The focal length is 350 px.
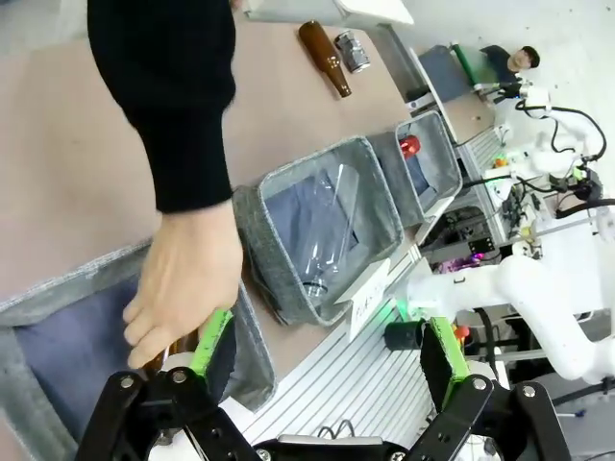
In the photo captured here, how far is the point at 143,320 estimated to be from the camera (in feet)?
0.908

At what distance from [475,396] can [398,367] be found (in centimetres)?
91.1

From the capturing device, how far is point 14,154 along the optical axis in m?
0.311

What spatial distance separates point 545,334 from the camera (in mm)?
671

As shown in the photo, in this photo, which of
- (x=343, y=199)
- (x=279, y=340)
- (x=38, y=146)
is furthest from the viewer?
(x=343, y=199)

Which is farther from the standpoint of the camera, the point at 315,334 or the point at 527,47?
the point at 527,47

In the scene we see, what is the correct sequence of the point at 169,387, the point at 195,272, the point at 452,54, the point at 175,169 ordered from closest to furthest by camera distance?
the point at 169,387
the point at 175,169
the point at 195,272
the point at 452,54

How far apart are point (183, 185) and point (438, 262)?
209.4 cm

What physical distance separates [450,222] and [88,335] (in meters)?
2.233

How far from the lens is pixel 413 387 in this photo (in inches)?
37.32

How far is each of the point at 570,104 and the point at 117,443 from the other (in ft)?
11.383

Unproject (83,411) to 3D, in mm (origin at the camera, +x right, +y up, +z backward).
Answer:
(-260, -204, -308)

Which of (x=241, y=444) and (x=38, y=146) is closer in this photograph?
(x=241, y=444)

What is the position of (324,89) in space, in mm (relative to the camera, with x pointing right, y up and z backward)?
(37, 322, -724)

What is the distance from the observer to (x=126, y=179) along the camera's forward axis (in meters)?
0.411

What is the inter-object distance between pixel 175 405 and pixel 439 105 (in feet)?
6.637

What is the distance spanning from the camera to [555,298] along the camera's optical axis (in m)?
0.681

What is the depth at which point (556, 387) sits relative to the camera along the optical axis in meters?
2.454

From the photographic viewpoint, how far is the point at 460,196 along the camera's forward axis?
1964 millimetres

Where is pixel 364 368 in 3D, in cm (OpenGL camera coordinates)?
(14.3, -33.0, -81.9)

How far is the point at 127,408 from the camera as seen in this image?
0.258 ft

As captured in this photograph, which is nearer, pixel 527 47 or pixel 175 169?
pixel 175 169

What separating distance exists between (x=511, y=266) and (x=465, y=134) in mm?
1419
